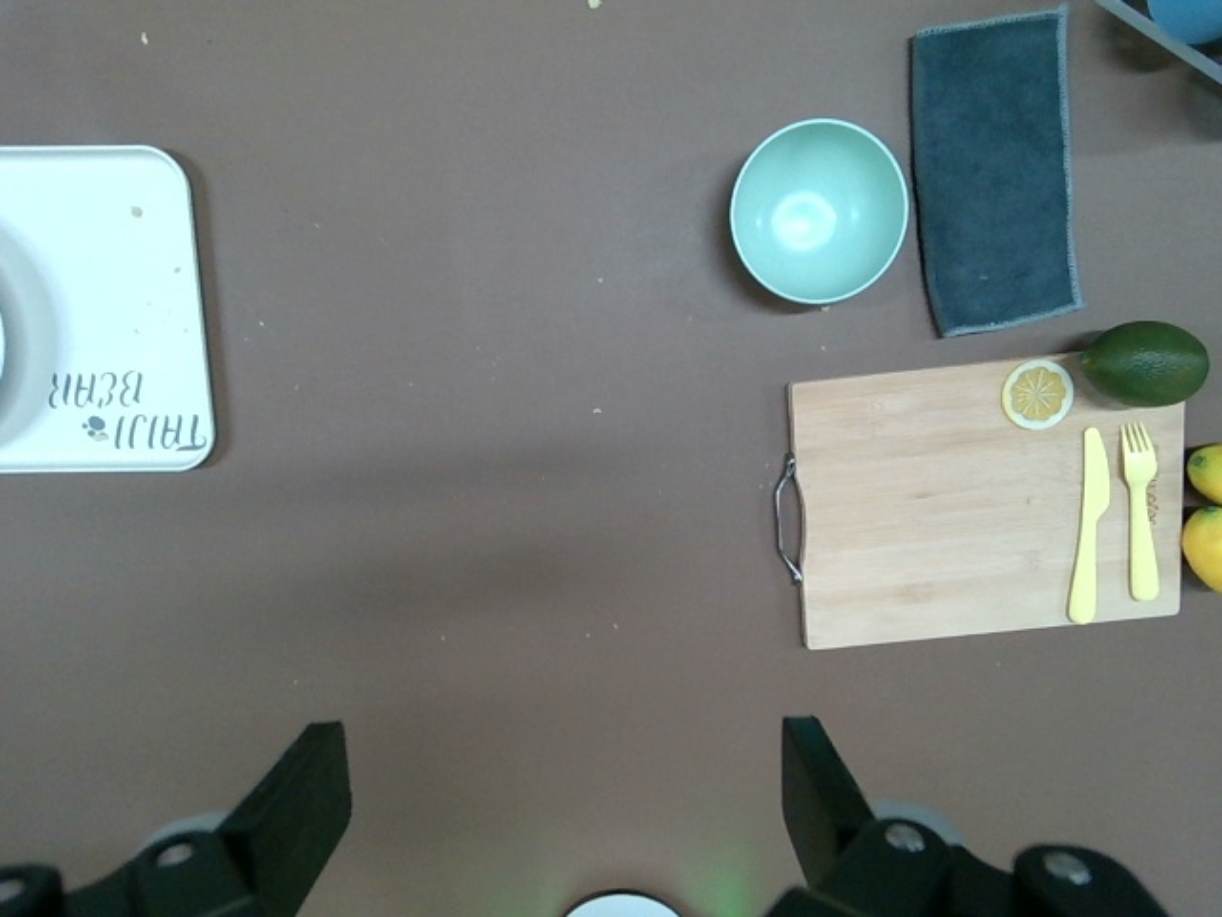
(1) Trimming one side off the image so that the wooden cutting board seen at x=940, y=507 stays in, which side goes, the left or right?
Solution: left
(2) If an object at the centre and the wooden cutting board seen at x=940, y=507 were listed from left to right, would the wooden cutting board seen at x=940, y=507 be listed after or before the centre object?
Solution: after
